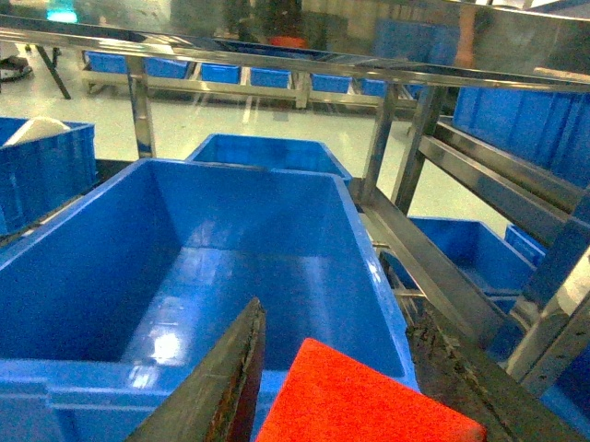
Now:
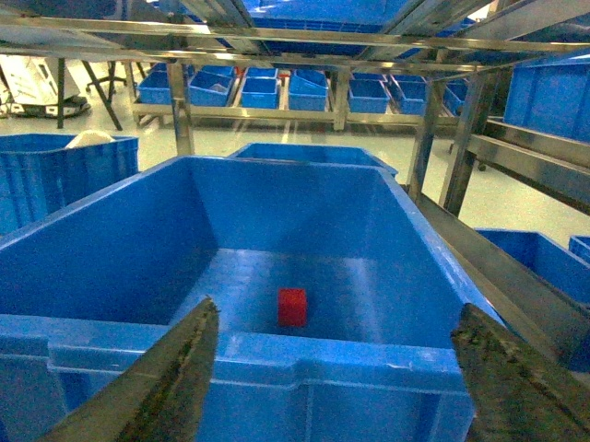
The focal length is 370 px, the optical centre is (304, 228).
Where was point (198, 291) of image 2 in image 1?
[164, 294]
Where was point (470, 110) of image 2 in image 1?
[422, 112]
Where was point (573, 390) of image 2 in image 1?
on the gripper
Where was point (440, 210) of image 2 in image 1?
[391, 206]
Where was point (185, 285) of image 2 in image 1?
[151, 288]
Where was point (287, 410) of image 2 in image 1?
hidden
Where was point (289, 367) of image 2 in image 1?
hidden
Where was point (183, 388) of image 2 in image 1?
on the gripper
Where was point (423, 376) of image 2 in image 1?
hidden
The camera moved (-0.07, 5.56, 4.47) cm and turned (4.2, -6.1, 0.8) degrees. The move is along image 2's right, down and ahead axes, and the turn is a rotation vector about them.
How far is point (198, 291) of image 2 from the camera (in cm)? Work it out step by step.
Same point in image 1: (164, 294)
Lens distortion: small
Corrected for the turn = (164, 294) rotated by (-4.2, 6.1, -0.8) degrees = (207, 321)
Disparity in y = 321 - 291 = 30 px
Pixels from centre = 321 - 228 = 93 px
Depth = (focal length * move down - pixels from centre * move ahead) / disparity = (370 * 5.56 - 93 * 4.47) / 30 = (2057.2 - 415.71) / 30 = 1641.49 / 30 = 54.7 cm
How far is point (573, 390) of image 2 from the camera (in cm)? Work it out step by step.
Same point in image 1: it moves with the camera, so can't triangulate
Depth by eye ≈ 6.9 cm
